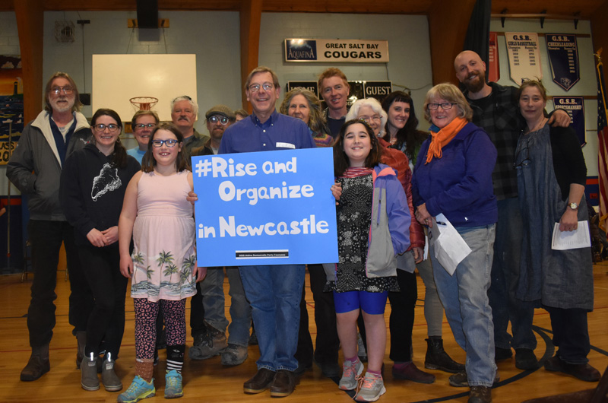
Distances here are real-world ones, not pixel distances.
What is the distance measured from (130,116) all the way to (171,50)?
177cm

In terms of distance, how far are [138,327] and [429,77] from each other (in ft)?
27.8

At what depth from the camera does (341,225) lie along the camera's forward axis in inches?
95.4

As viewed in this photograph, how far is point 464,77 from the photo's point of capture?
2971 millimetres

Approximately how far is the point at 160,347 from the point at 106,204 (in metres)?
1.27

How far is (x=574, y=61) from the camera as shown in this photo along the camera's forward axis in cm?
984

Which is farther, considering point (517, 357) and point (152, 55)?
point (152, 55)

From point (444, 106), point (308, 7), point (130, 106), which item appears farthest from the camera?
point (308, 7)

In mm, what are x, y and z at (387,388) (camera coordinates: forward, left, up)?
(2441, -437, -971)

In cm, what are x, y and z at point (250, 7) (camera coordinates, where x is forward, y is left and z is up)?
(800, 91, 331)

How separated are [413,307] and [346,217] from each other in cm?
68

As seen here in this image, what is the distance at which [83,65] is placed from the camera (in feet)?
27.7

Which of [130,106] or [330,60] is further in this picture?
[330,60]

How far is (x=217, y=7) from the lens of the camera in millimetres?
8805

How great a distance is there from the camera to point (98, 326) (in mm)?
2602

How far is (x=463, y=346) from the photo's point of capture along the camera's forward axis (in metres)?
2.44

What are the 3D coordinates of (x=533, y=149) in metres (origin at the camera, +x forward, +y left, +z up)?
(2.73, -1.34, 0.30)

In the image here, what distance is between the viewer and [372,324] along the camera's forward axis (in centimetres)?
232

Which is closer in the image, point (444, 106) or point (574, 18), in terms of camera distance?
point (444, 106)

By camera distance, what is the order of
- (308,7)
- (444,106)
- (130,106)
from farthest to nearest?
(308,7) → (130,106) → (444,106)

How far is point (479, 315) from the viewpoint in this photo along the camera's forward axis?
7.37 ft

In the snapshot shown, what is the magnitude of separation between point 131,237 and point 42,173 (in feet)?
2.73

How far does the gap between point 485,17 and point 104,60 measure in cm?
640
